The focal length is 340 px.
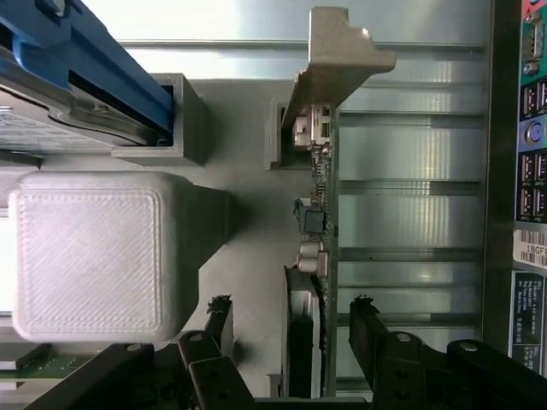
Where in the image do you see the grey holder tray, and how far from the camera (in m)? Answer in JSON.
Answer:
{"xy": [249, 145], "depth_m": 0.191}

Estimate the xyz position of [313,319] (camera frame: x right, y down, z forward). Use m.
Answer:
(0.014, 0.039, 0.118)

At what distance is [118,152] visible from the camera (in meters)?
0.149

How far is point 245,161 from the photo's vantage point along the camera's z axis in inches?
7.54

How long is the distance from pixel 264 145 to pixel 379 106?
71 mm

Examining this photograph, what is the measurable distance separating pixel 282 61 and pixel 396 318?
0.165 meters

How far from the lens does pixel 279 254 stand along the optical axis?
19.3cm

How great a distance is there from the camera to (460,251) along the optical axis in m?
0.196

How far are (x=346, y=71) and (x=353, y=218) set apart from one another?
131 millimetres

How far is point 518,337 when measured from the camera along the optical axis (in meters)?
0.183

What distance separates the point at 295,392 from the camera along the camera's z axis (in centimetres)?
12.0

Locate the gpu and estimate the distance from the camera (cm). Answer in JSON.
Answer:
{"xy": [320, 231], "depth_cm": 12.0}

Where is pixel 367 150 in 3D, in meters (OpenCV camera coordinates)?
(0.055, -0.034, 0.195)

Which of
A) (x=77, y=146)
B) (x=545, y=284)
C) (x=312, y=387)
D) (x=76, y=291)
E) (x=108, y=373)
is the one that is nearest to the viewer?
(x=76, y=291)

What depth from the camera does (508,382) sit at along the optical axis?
0.079 meters

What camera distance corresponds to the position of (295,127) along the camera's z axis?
14.1 cm

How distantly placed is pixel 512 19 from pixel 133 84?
0.193 meters

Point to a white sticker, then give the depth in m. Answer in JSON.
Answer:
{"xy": [532, 249], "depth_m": 0.168}

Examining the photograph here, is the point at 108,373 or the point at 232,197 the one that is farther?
the point at 232,197

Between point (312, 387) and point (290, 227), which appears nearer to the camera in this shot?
point (312, 387)
